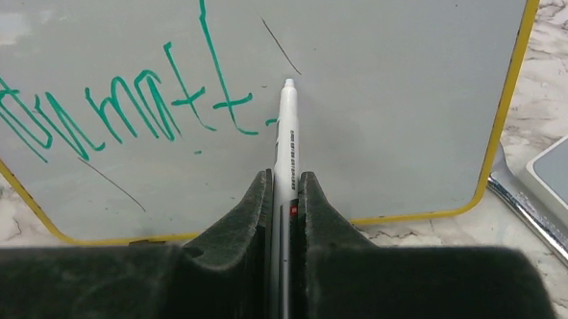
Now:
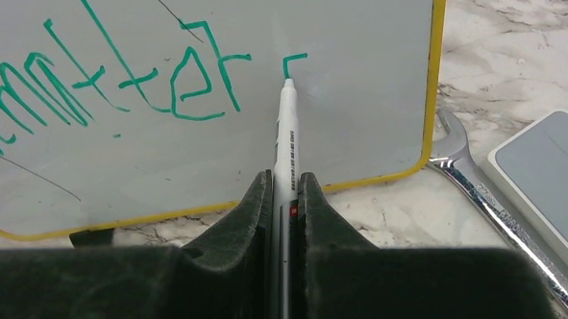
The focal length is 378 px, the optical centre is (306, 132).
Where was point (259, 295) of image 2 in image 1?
on the gripper
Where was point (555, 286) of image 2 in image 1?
out of view
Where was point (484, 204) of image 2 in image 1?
[522, 210]
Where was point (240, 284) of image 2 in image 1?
on the gripper
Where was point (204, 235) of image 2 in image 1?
on the gripper
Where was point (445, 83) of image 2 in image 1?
hidden
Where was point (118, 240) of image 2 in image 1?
hidden
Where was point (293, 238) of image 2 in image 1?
on the gripper
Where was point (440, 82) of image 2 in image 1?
hidden
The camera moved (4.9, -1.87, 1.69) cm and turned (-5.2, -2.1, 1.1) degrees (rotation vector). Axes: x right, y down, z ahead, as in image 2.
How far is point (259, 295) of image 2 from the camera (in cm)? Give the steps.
Match in image 1: it moves with the camera, so can't triangulate
Depth ≈ 8.8 cm
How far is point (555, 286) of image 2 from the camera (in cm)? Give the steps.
Match in image 1: out of view, so can't triangulate
Depth ≈ 22.9 cm
